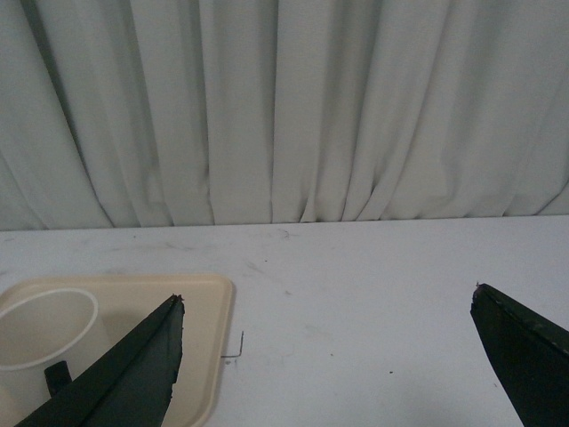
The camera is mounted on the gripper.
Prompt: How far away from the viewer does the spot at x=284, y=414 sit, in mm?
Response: 340 millimeters

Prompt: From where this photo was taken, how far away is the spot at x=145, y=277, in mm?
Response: 500 millimeters

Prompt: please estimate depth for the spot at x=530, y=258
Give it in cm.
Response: 54.3 centimeters

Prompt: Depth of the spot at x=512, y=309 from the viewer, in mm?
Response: 85 millimeters

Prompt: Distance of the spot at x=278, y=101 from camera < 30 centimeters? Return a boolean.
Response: false

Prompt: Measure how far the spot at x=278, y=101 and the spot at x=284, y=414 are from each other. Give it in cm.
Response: 37.2 centimeters

